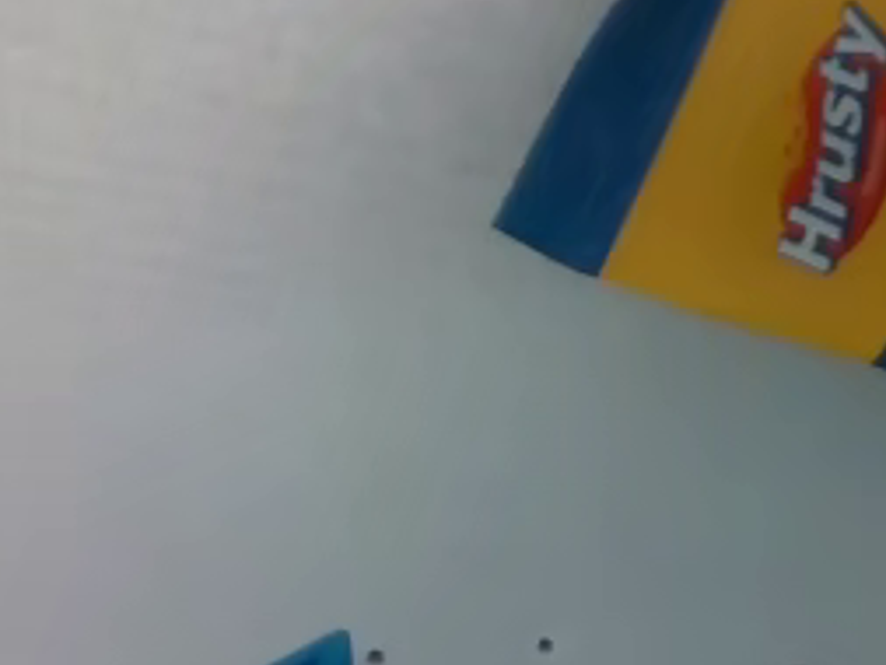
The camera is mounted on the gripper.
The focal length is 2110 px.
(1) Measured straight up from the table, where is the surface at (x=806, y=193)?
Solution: 34 mm
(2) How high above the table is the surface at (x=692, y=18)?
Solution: 33 mm
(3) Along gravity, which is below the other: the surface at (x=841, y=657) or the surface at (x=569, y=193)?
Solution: the surface at (x=841, y=657)
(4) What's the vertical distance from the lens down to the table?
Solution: 403 mm
